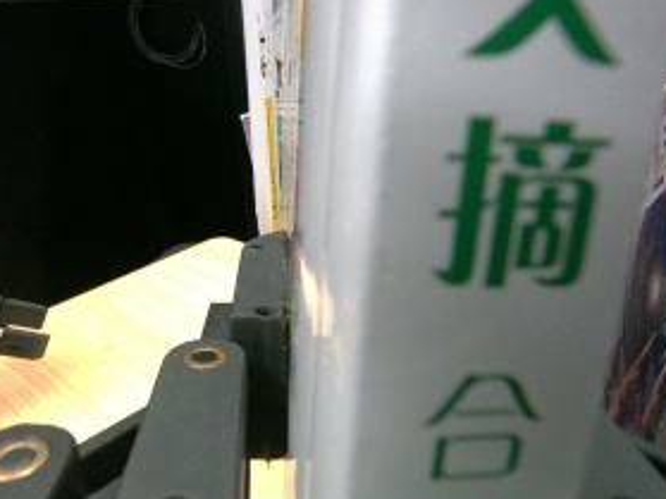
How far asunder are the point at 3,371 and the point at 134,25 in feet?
4.23

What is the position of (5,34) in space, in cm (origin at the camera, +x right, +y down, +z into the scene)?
(-83.4, -54.9, 123.7)

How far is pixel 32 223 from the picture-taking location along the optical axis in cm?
142.4

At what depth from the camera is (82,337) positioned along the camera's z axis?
57.2cm

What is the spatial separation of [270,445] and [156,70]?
1.72 m

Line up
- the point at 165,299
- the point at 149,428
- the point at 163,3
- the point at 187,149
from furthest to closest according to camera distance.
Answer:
the point at 187,149, the point at 163,3, the point at 165,299, the point at 149,428

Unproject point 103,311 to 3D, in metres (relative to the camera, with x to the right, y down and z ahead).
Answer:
(-0.287, 0.078, 0.626)

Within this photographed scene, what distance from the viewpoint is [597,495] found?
0.183 feet

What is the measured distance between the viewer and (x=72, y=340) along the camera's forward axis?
569 millimetres

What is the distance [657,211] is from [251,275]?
0.871 ft

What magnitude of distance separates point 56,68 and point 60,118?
0.14m

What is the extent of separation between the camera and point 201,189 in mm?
1847

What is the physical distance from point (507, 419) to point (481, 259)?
1.5 cm

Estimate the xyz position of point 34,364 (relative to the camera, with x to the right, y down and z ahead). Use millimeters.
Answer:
(-319, 123, 528)

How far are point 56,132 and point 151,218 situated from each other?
43.8cm

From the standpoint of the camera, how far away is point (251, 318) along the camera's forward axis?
0.08 metres

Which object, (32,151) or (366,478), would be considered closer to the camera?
(366,478)

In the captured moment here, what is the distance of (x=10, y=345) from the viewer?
439mm

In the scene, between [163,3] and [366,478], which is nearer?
[366,478]

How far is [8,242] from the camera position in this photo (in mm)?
1381

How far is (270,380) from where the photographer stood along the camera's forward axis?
0.08 metres

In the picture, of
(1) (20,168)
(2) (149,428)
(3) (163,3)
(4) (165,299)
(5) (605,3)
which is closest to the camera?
(5) (605,3)

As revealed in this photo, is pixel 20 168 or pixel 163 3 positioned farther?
pixel 163 3
